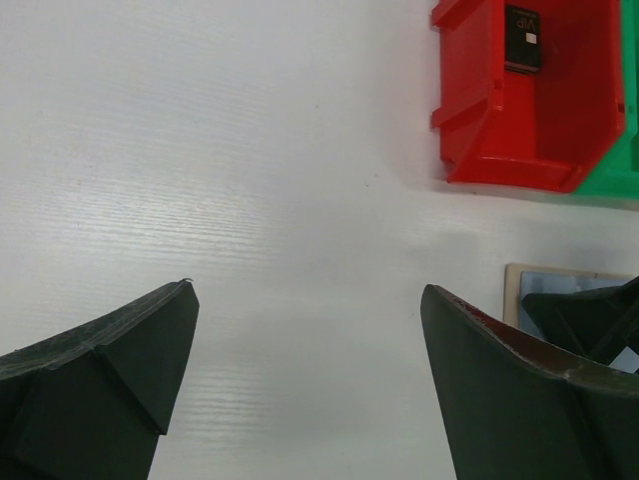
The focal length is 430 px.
The image puts the surface at (528, 389) at a depth of 70 mm.
As the crow flies, the surface at (63, 319) to the surface at (159, 385) is 191 mm.
In camera coordinates, the surface at (9, 297) has a depth of 259 mm.
The depth of the surface at (63, 319) is 267 mm.
Compared with the surface at (159, 385), the surface at (224, 351) is farther from the lens by 179 mm.
Measured from the camera, the surface at (24, 136) is 269 mm away.
The surface at (248, 118) sits 313 mm from the camera.
